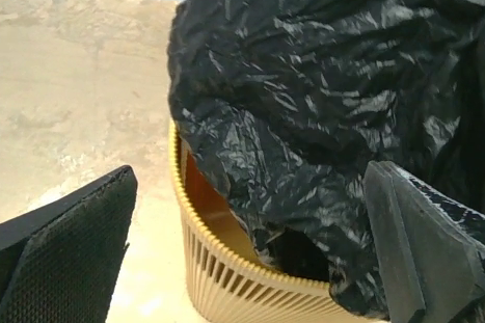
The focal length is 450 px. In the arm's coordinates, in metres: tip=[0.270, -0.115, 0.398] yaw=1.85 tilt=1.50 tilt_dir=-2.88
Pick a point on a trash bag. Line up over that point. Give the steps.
Trash bag: pixel (353, 55)
Going straight down, the gripper lands at: (227, 249)
Error right in the image ≈ 0.030 m
Error up in the image ≈ 0.038 m
Image right, in the arm's axes = (cos(yaw), sin(yaw)) = (cos(1.85), sin(1.85)) = (-0.276, 0.961)
Image up, in the arm's axes = (-sin(yaw), cos(yaw)) = (-0.961, -0.276)
Move = error right · image right + error up · image up = 0.030 · (-0.276, 0.961) + 0.038 · (-0.961, -0.276) = (-0.045, 0.018) m
Target = tip + move = (0.270, -0.115) + (-0.045, 0.018) = (0.225, -0.097) m
Distance to move = √((-0.045)² + 0.018²) = 0.048 m
Lined up before the move (within 0.02 m)? 0.048 ≥ 0.02, so no
